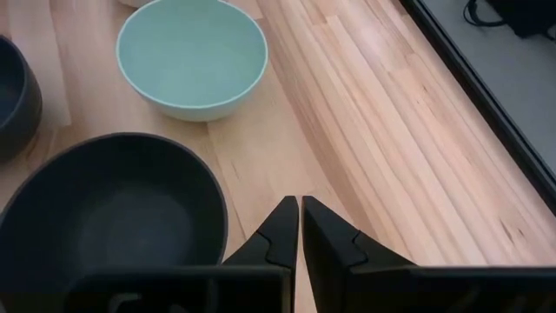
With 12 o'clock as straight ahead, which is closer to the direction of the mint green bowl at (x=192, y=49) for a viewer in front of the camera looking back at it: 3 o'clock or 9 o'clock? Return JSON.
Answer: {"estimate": "3 o'clock"}
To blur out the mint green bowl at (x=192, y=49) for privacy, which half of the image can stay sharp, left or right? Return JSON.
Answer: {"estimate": "right"}
